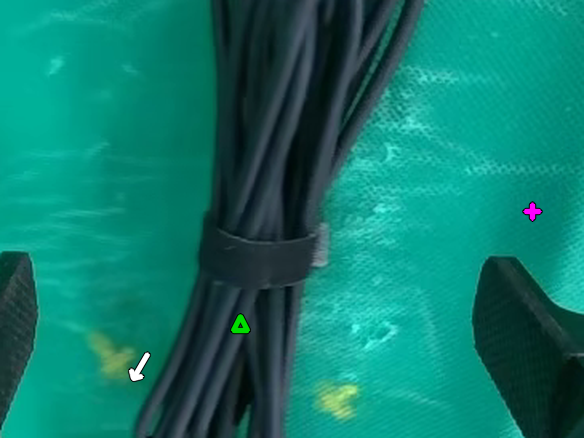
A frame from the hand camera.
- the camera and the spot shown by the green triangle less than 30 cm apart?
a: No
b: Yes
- b
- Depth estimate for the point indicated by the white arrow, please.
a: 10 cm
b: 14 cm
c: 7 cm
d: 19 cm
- d
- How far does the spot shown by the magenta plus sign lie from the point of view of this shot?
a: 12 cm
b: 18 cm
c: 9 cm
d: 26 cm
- b
